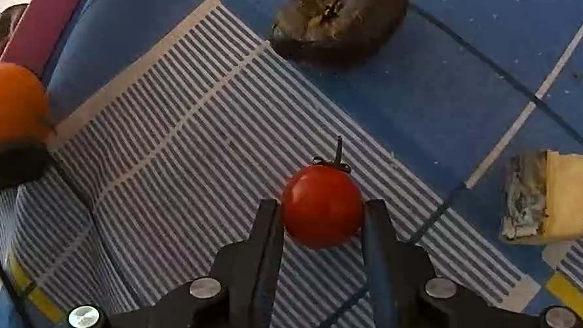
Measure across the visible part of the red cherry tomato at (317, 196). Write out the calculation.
True size: about 2.5 cm
Opposite edges: (306, 167), (336, 244)
Size in the image = sqrt((336 - 306)^2 + (244 - 167)^2) = 83 px
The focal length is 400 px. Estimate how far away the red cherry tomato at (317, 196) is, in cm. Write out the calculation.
Distance = focal length * true size / size in the image = 400 * 2.5 / 83 = 12.0 cm
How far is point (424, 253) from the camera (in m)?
0.094
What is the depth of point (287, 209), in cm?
11.6
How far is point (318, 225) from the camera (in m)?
0.112
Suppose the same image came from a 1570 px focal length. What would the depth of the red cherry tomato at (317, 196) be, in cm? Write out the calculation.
Distance = focal length * true size / size in the image = 1570 * 2.5 / 83 = 47.3 cm
